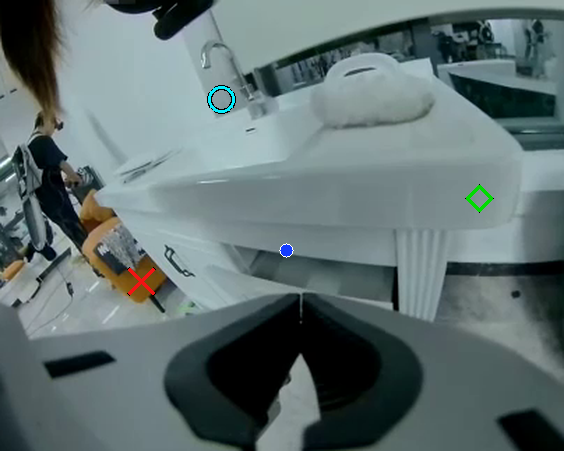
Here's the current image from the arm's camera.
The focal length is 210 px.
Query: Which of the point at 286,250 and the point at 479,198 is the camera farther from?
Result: point at 286,250
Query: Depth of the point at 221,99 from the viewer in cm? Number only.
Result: 78.2
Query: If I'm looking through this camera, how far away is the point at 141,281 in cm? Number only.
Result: 109.2
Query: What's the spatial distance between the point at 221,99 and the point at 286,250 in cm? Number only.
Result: 79.6
